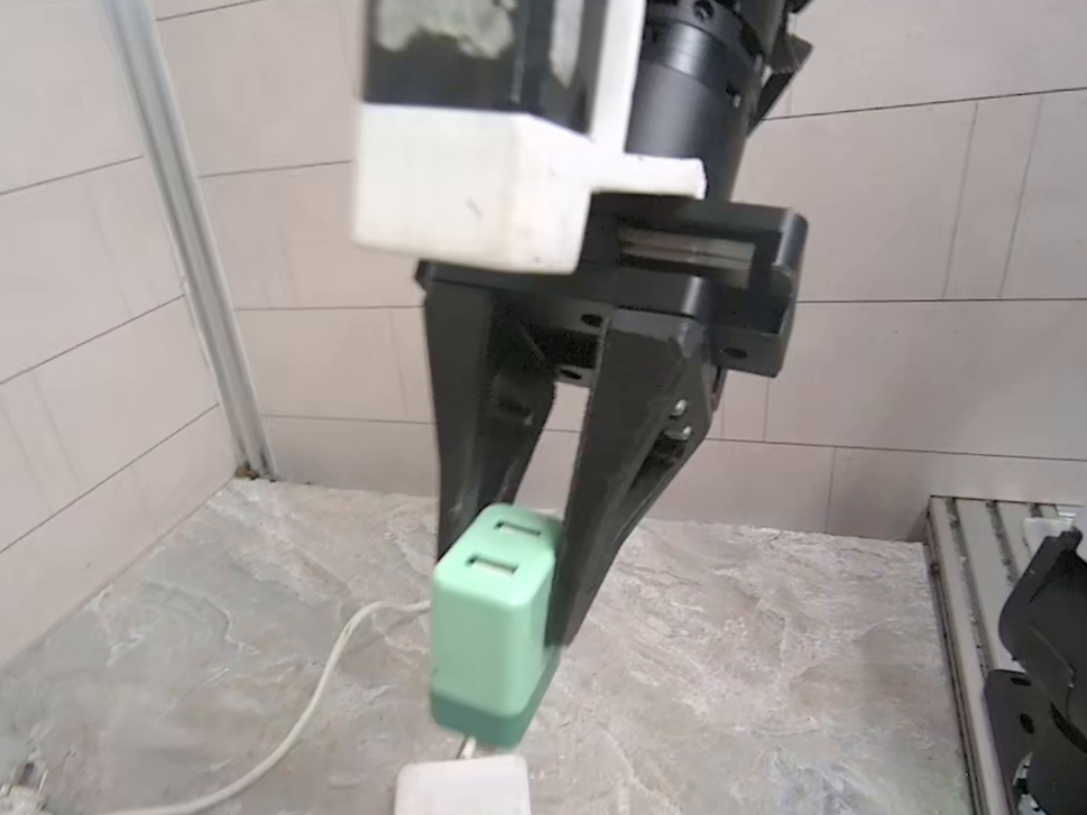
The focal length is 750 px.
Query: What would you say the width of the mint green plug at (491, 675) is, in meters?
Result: roughly 0.028 m
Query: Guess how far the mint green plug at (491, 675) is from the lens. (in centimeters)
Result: roughly 18.4 cm
